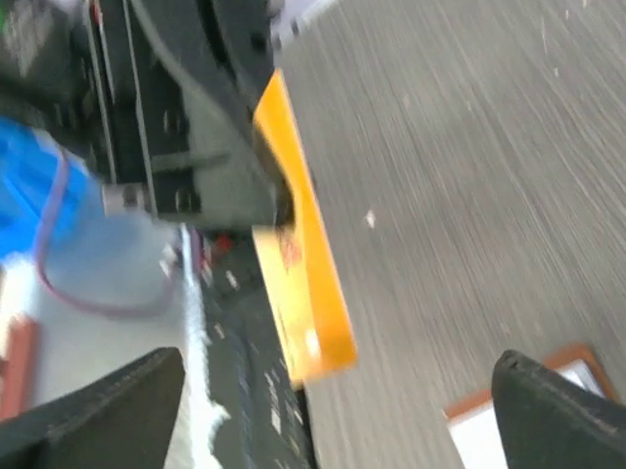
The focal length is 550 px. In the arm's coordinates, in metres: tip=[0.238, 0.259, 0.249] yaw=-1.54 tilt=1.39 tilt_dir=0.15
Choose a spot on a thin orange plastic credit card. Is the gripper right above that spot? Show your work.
Thin orange plastic credit card: pixel (307, 301)
Spot straight below the gripper: (348, 369)
Offset right in the image ≈ -0.007 m
Offset up in the image ≈ 0.019 m
Image right, in the arm's axes = (cos(yaw), sin(yaw)) = (cos(-1.54), sin(-1.54)) = (0.031, -1.000)
Image up, in the arm's axes = (-sin(yaw), cos(yaw)) = (1.000, 0.031)
Move = offset right · image right + offset up · image up = -0.007 · (0.031, -1.000) + 0.019 · (1.000, 0.031) = (0.019, 0.008) m
Goal = tip + move = (0.238, 0.259) + (0.019, 0.008) = (0.257, 0.267) m
Length of the move = √(0.019² + 0.008²) = 0.021 m
Lined up (within 0.02 m)? 0.021 ≥ 0.02, so no
